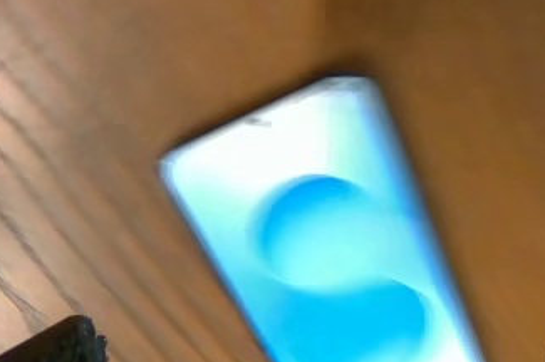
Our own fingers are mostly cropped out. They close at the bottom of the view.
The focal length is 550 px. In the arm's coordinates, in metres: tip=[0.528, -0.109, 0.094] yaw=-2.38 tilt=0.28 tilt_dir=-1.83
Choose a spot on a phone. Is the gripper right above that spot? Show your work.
Phone: pixel (294, 190)
Where the gripper would land: (263, 179)
Error right in the image: about 0.010 m
Error up in the image: about -0.004 m
Image right, in the arm's axes = (cos(yaw), sin(yaw)) = (cos(-2.38), sin(-2.38)) = (-0.724, -0.690)
Image up, in the arm's axes = (-sin(yaw), cos(yaw)) = (0.690, -0.724)
Move = error right * image right + error up * image up = 0.010 * (-0.724, -0.690) + (-0.004) * (0.690, -0.724) = (-0.010, -0.004) m
New position = tip + move = (0.528, -0.109) + (-0.010, -0.004) = (0.518, -0.113) m
Distance to move = sqrt((-0.010)^2 + (-0.004)^2) = 0.011 m
Lined up (within 0.02 m)? 0.011 < 0.02, so yes
